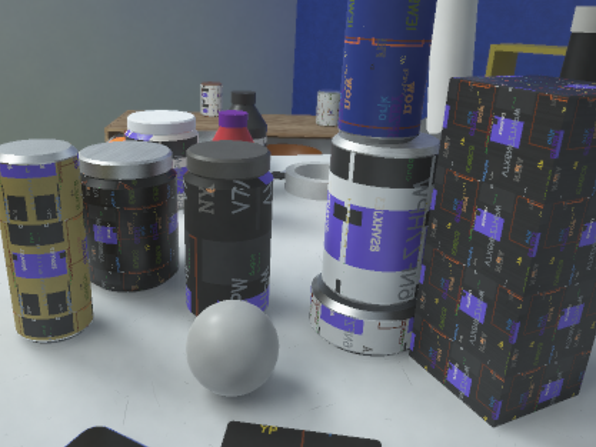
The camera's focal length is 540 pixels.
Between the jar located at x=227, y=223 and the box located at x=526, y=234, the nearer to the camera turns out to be the box.
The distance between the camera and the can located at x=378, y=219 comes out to 0.34 meters.
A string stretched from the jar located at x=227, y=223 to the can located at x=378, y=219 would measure 0.10 meters.
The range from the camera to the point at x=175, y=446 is 0.29 meters.
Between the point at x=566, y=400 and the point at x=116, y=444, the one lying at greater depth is the point at x=566, y=400.
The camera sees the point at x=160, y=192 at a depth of 0.42 meters.
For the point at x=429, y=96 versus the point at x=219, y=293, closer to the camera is the point at x=219, y=293.
